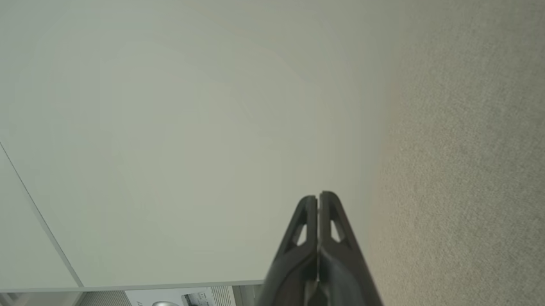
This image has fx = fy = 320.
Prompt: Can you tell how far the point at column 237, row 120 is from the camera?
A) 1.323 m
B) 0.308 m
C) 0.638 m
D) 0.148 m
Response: C

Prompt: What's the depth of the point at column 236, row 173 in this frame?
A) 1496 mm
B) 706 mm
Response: B

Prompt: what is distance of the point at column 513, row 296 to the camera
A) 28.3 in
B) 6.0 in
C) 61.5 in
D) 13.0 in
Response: B

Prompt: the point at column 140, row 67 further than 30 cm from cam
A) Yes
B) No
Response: A

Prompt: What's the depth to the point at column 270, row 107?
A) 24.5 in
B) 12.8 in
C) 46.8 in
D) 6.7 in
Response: A

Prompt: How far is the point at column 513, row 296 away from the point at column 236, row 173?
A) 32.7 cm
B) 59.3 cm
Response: B

